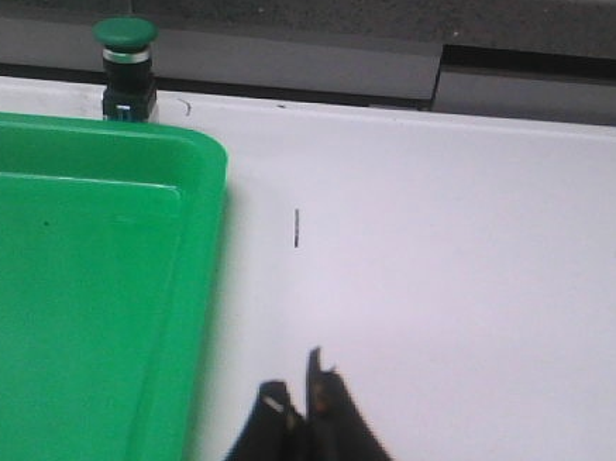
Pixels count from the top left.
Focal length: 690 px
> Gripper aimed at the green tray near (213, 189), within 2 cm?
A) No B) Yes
A)
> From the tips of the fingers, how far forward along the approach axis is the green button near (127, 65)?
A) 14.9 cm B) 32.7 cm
B)
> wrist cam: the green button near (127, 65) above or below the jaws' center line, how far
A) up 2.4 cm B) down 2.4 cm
A)
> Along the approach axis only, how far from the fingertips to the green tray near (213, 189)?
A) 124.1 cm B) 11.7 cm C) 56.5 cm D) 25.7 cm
D)
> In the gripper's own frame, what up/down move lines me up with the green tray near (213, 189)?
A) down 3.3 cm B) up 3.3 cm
A)
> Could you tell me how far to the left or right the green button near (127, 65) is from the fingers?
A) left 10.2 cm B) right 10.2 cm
A)
